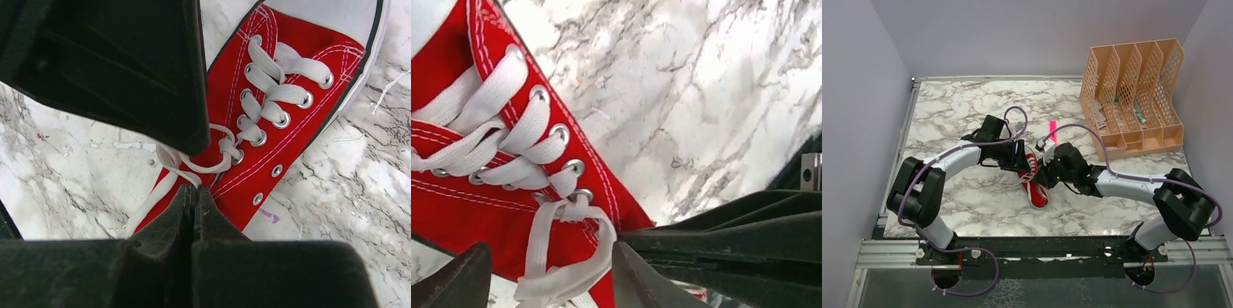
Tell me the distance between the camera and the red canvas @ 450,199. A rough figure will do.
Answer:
16 cm.
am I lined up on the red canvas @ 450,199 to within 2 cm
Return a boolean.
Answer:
False
